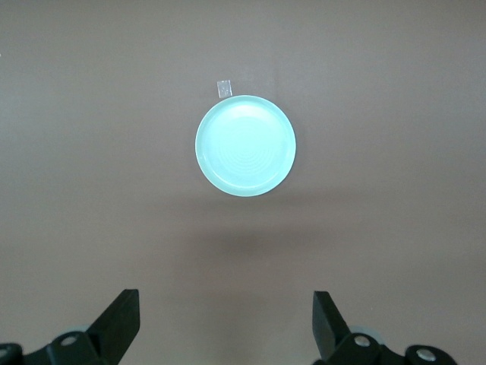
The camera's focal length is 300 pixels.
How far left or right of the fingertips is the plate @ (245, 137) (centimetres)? Right: 1.0 centimeters.
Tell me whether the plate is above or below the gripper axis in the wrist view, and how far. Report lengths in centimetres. Up: 11.8 centimeters.
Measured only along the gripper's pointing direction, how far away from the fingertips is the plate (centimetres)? Around 39.9 centimeters.
